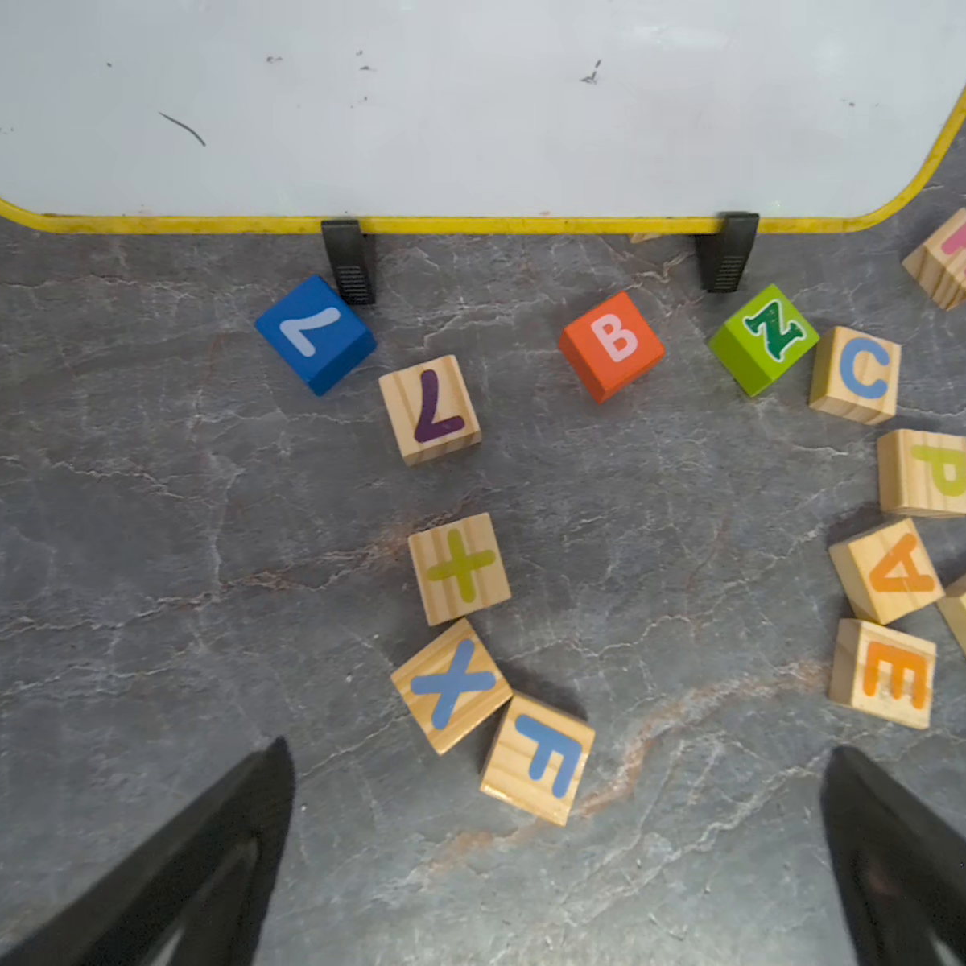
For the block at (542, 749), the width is 1.2in.
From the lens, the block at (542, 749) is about 7.0in away.
